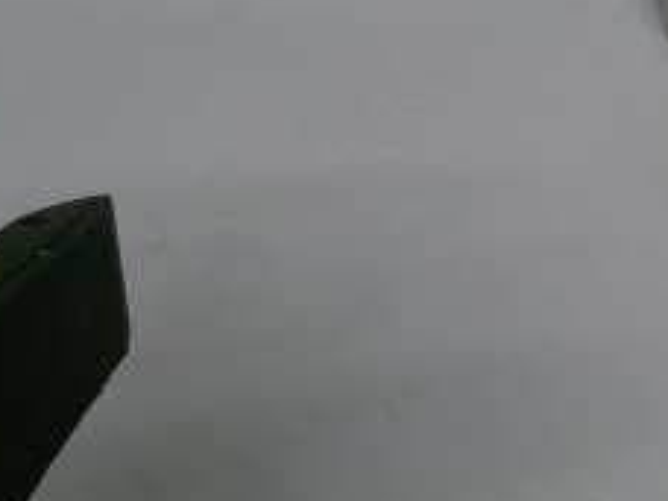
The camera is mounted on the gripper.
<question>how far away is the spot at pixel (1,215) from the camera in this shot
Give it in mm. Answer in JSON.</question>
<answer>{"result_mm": 153}</answer>
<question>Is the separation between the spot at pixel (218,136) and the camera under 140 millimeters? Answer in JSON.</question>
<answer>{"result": false}</answer>
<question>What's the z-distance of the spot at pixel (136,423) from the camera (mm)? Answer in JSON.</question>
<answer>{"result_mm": 139}</answer>
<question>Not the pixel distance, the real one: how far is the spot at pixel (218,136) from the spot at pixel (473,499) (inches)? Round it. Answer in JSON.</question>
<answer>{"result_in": 4}</answer>
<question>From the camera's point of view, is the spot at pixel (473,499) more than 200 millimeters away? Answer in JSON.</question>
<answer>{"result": false}</answer>
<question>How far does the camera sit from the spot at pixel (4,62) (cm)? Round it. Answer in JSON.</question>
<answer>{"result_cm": 17}</answer>
